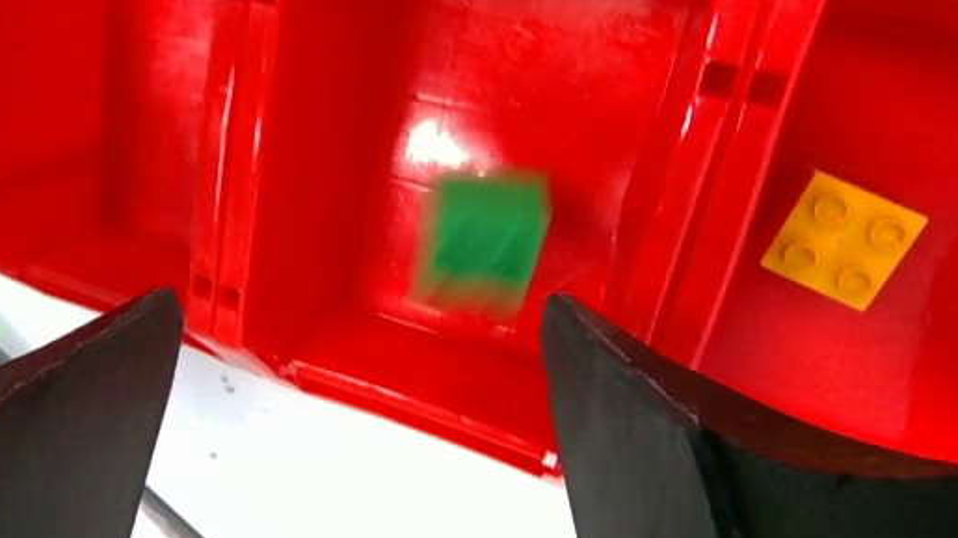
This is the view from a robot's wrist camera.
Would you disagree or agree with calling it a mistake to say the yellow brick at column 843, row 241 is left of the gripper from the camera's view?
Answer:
agree
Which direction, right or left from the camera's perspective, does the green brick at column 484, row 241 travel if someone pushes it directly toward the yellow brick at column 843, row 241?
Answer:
right
